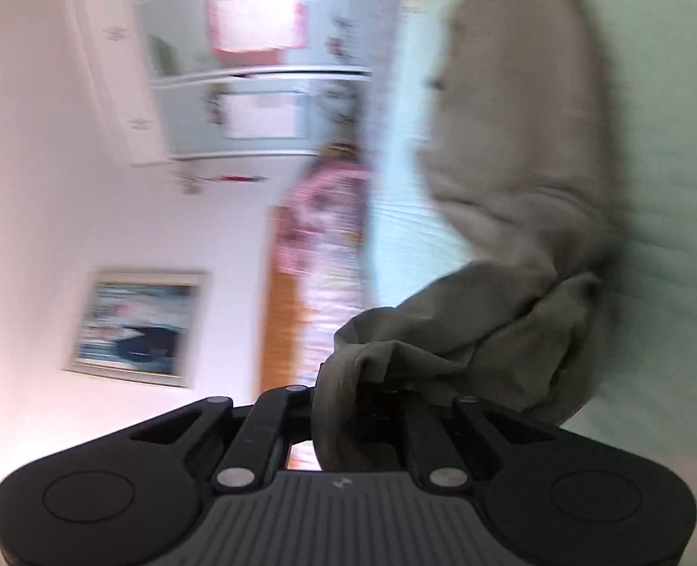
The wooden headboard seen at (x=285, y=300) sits 1.9 m from the camera.
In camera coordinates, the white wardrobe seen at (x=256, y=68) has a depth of 2.1 m.
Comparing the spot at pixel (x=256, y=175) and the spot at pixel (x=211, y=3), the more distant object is the spot at pixel (x=256, y=175).
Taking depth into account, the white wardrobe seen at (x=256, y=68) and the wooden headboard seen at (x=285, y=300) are 1.6 m apart.
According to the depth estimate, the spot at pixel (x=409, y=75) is 0.7 m from the camera.
